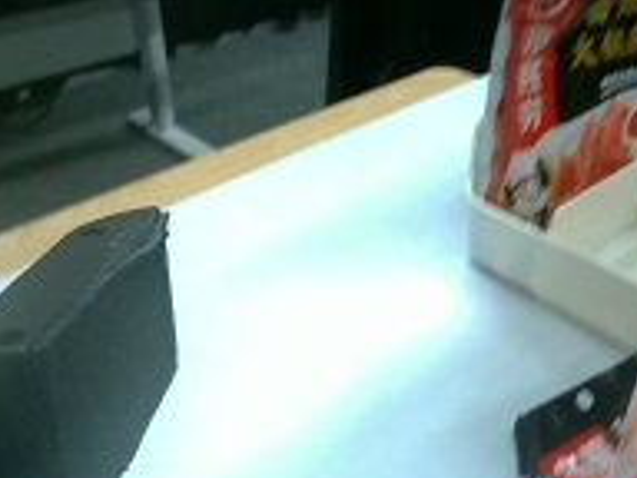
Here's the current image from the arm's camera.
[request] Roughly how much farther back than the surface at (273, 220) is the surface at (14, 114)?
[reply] 1.668 metres
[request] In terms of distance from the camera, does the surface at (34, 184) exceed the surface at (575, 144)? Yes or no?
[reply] yes
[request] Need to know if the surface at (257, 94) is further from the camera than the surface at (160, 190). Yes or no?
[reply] yes
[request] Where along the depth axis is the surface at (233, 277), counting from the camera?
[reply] 0.443 metres
